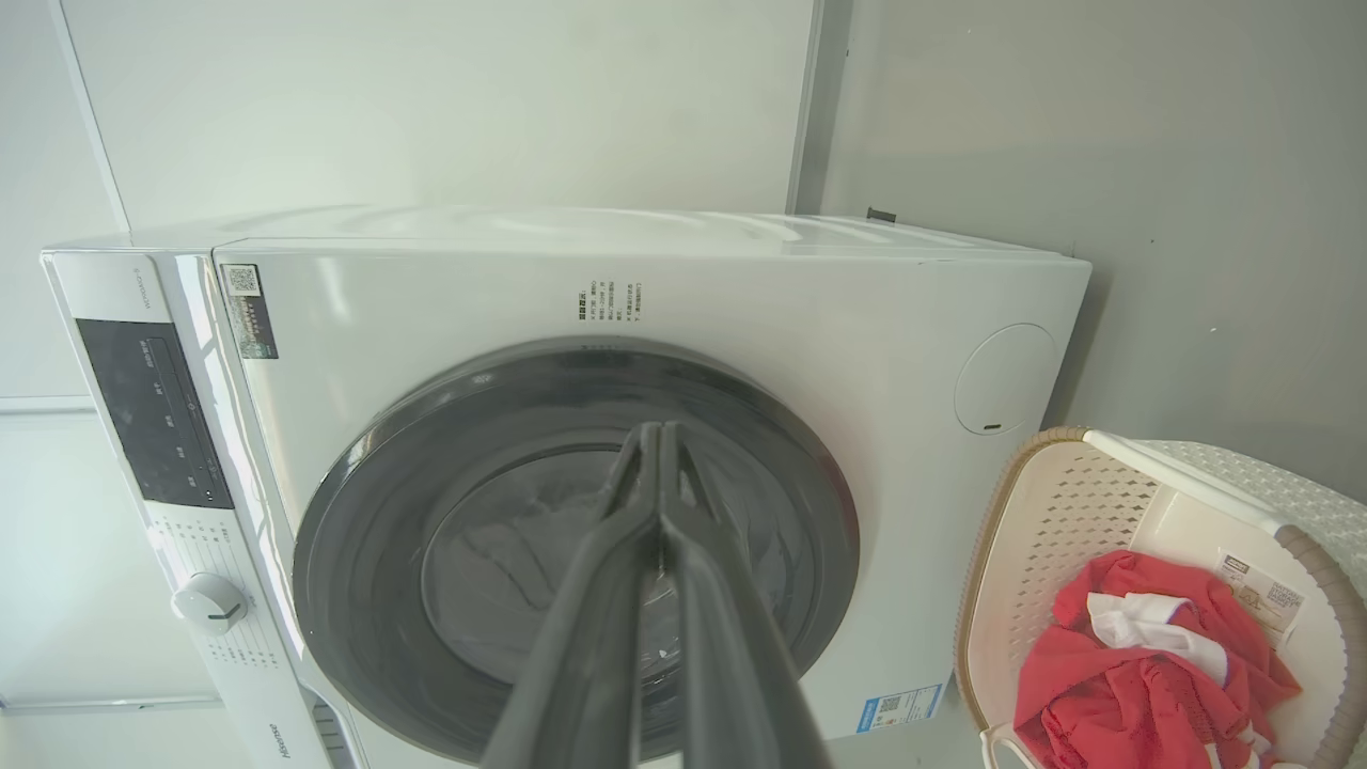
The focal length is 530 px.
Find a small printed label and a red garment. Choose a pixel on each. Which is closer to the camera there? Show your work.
Small printed label: at (899, 708), depth ≈ 67.4 cm
Red garment: at (1122, 708), depth ≈ 35.1 cm
Compare the depths: 35.1 < 67.4
Closer: red garment
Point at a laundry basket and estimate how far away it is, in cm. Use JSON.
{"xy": [1136, 498], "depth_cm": 42.0}
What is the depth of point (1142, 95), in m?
0.42
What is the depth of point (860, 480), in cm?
50.3
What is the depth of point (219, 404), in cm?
39.7
